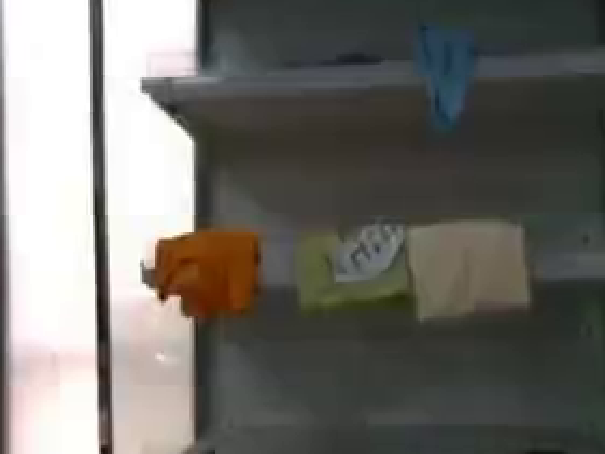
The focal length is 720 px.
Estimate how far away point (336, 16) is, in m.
1.63
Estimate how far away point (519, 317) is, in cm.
152.0
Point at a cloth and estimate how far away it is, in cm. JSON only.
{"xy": [468, 254], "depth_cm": 117.9}
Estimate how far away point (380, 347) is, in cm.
156.0
